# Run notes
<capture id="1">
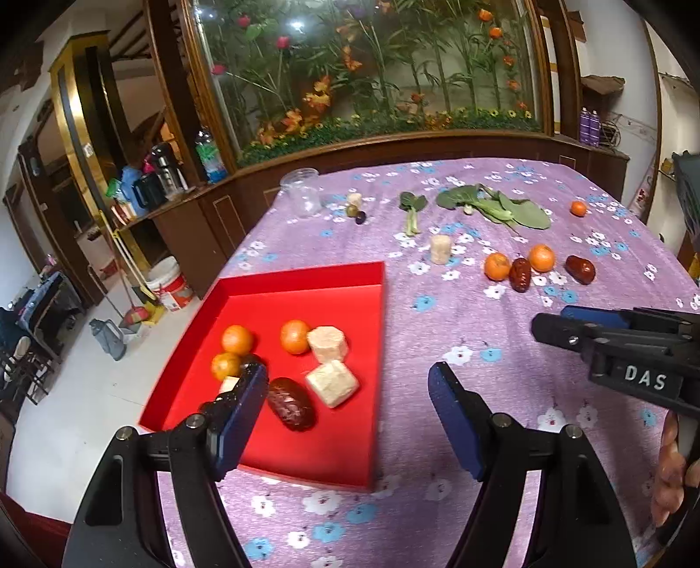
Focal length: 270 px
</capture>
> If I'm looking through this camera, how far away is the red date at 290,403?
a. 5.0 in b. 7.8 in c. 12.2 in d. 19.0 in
b.
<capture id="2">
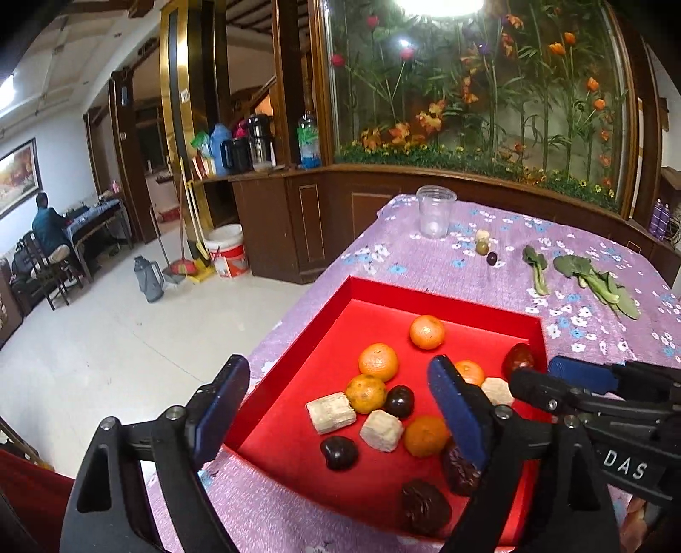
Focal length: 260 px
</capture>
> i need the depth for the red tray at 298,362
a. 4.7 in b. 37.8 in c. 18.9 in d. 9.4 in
d.
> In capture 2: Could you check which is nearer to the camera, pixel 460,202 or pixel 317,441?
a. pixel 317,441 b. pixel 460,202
a.
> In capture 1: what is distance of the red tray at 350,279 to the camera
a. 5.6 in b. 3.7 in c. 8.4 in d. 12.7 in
d.
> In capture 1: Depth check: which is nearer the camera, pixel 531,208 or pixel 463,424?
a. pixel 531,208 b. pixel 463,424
b.
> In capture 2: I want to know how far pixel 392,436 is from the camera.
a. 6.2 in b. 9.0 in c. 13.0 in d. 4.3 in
a.
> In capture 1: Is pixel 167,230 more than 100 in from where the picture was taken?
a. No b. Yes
a.
